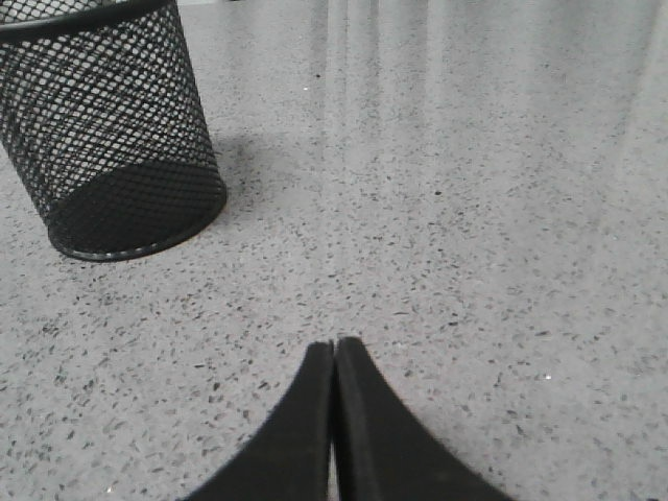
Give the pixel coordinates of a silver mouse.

no silver mouse visible

The spot at pixel (326, 57) or the spot at pixel (379, 431), farther from camera?

the spot at pixel (326, 57)

Range to the bucket at (105, 126)?

19.0 cm

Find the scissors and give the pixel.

scissors not visible

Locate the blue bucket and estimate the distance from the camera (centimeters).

no blue bucket in this image

